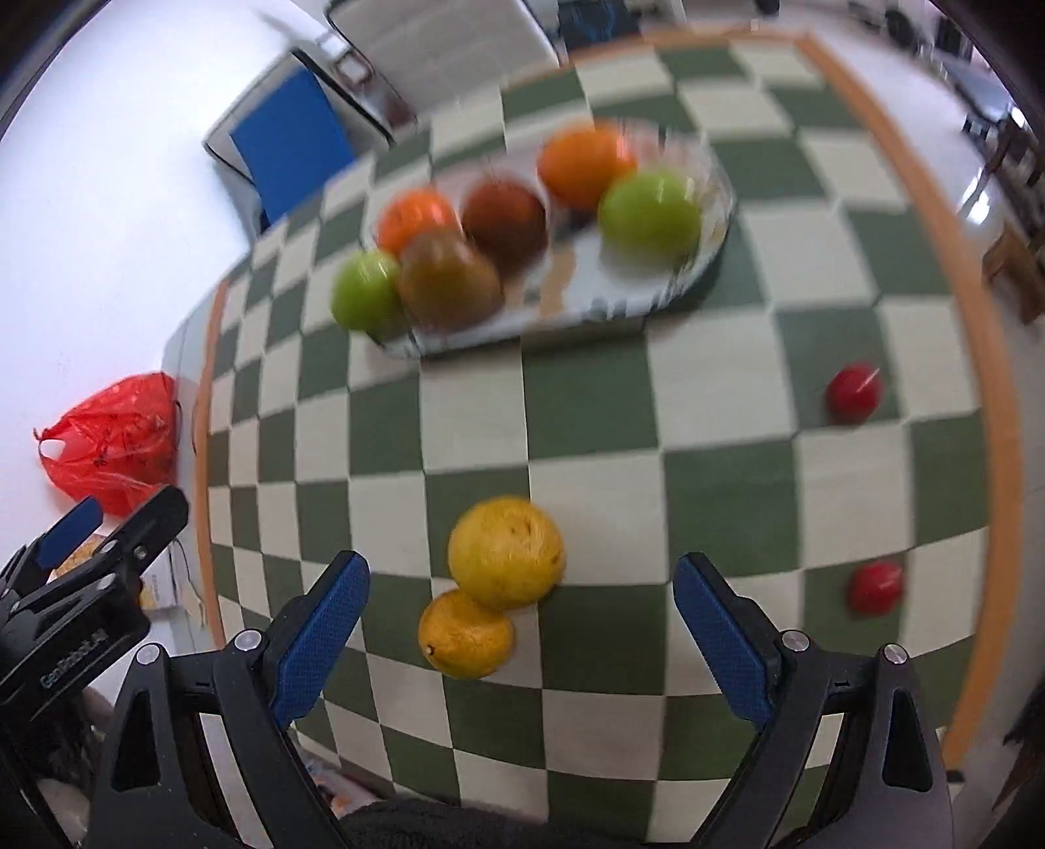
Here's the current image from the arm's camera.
Operator: For a two-finger grasp, how wide is the yellow fruit at [506, 555], in inches? Reply in plain English.
Robot: The yellow fruit at [506, 555]: about 2.3 in.
Operator: Please report the distance between the lens and the oval floral plate. I need it in inches. Reply in plain English.
Robot: Maybe 9.2 in.
Operator: Tell me the distance from the camera to the yellow fruit at [506, 555]. I need it in inches. Reply in plain English.
Robot: Around 7.6 in.
